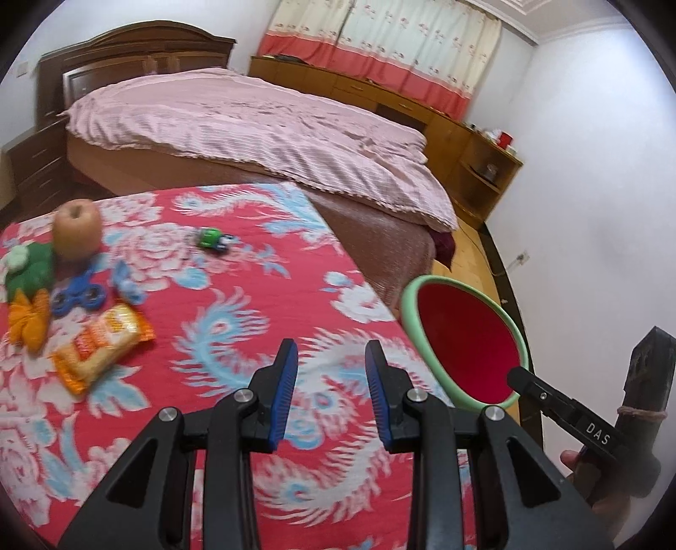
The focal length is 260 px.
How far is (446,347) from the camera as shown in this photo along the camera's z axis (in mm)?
476

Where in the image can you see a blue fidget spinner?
[80, 291]

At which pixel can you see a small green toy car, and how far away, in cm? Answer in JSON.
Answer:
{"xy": [213, 238], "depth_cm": 25.9}

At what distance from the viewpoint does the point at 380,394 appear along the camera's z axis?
8.5cm

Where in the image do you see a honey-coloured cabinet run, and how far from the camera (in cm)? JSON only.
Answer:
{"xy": [380, 93], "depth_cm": 226.5}

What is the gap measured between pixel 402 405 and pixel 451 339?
447 millimetres

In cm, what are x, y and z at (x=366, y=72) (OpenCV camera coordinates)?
(37.6, -242.1, 231.9)

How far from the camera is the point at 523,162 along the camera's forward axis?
1.62 metres

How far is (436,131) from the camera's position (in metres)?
2.28

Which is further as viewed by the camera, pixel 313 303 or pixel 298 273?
pixel 298 273

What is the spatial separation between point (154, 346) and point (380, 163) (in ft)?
2.55

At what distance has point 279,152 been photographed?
2.209 ft

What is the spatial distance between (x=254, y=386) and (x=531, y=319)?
1532 millimetres

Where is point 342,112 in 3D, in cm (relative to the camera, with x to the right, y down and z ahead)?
(4.6, -107.1, 142.1)

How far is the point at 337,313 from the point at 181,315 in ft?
0.50

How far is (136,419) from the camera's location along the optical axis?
128 mm

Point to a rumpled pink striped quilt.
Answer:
[253, 123]

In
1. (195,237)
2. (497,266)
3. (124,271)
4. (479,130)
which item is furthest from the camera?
(479,130)

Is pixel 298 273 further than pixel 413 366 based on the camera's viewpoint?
Yes

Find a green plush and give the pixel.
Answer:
[30,270]

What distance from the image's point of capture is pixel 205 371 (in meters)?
0.18

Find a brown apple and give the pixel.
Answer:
[77, 230]

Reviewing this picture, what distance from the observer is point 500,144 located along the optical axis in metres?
1.95
